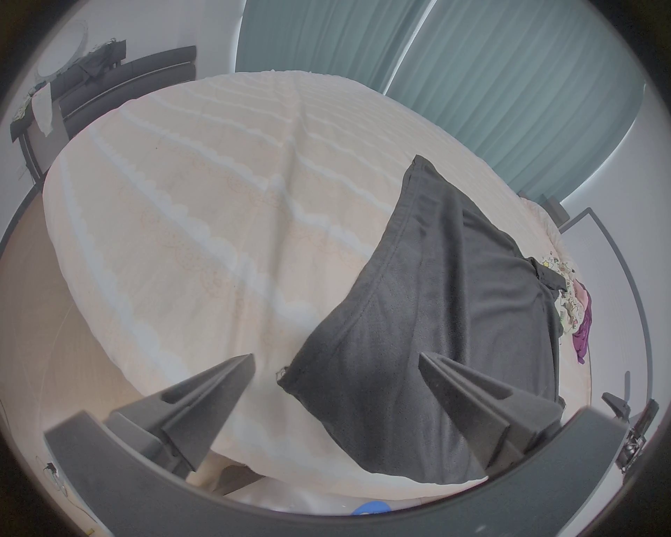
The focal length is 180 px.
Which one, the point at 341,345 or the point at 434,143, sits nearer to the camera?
the point at 341,345

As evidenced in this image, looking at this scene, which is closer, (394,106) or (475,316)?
(475,316)

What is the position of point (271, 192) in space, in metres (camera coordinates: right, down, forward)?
(-0.054, -0.064, 0.143)

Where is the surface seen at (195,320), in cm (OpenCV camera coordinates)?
(-8.3, 3.1, 8.9)

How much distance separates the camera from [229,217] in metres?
0.127

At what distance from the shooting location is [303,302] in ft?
0.382

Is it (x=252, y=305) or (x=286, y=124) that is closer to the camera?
(x=252, y=305)

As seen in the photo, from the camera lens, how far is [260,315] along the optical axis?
10.0 centimetres

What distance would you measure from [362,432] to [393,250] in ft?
0.453

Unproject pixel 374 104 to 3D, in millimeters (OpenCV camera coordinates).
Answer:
(147, -600, 516)

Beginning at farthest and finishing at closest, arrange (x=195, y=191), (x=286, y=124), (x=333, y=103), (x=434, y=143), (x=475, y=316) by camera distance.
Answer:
(x=434, y=143) > (x=333, y=103) > (x=286, y=124) > (x=475, y=316) > (x=195, y=191)

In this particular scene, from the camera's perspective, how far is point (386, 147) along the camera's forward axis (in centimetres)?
29.6

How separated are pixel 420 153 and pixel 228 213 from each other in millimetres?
425

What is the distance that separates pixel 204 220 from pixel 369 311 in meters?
0.140

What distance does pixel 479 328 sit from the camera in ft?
0.491

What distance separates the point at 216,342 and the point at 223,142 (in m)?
0.218

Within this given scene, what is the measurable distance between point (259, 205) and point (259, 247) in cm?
4.6

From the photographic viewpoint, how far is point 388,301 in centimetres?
12.6

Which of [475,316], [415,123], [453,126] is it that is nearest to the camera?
[475,316]

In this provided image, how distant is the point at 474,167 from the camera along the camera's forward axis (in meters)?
0.558

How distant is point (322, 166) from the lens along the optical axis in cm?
19.5

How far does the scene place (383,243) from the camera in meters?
0.157

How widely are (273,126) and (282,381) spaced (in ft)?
0.998
